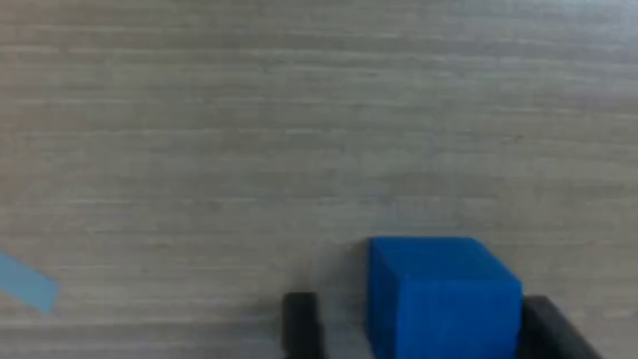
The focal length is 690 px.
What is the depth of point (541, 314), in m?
0.144
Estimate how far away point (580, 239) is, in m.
0.167
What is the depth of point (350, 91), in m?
0.157
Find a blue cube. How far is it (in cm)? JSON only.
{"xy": [442, 299], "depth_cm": 13.9}
